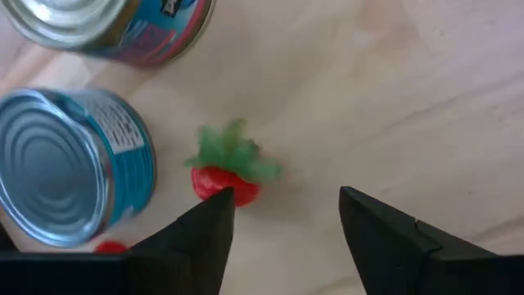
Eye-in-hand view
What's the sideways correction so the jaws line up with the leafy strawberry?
Left by 0.029 m.
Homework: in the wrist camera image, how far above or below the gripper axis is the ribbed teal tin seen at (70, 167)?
Up by 0.004 m.
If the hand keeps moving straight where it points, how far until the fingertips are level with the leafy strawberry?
Around 0.023 m.
